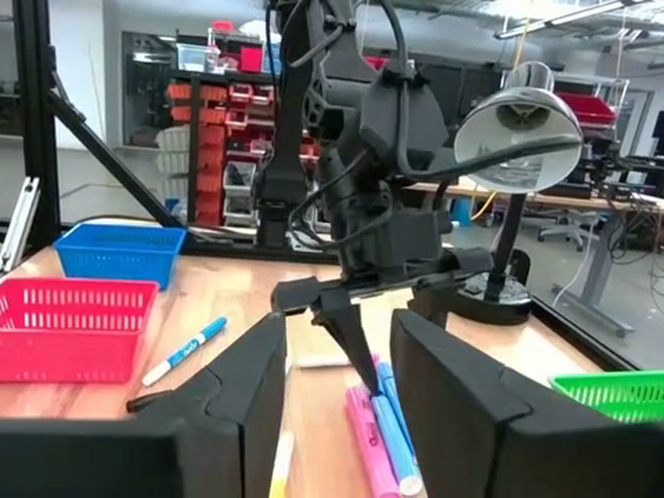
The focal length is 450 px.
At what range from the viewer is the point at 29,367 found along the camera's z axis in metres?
0.346

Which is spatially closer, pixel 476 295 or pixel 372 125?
pixel 372 125

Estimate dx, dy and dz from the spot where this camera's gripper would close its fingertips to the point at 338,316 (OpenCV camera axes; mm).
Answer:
(3, 32, 232)

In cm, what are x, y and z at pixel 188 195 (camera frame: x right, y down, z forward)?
(-87.9, -32.5, 266.0)

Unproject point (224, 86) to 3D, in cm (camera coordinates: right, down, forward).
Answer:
(-59.5, -89.7, 241.7)

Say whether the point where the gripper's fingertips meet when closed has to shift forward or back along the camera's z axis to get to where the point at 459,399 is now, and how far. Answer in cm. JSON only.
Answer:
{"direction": "back", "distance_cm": 3.8}

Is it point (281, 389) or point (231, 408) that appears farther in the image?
point (281, 389)

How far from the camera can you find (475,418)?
0.068m

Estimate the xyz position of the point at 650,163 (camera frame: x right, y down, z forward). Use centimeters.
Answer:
(280.8, -75.3, 419.4)

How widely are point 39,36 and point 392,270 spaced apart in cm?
58.9

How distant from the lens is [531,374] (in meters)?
0.491

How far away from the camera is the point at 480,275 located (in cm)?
68.7

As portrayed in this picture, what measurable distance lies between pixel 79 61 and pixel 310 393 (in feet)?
17.742

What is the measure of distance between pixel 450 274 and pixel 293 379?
17.5 centimetres

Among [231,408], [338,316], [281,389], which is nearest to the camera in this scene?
[231,408]

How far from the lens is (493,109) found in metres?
0.533

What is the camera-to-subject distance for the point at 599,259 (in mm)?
2897

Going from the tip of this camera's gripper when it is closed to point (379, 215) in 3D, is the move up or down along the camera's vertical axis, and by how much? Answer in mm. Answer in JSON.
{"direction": "up", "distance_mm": 45}

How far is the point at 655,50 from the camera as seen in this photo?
4813 mm

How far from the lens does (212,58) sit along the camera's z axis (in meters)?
2.589

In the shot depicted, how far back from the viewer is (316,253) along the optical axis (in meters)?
0.737

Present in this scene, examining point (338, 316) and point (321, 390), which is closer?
point (338, 316)

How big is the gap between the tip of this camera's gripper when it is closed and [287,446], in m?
0.260

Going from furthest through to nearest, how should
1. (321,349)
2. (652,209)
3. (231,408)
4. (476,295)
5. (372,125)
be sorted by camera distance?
(652,209) → (476,295) → (321,349) → (372,125) → (231,408)

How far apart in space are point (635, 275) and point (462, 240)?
53.41 inches

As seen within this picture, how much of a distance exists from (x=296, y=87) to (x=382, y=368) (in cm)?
40.1

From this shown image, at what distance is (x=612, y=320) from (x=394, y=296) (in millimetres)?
2677
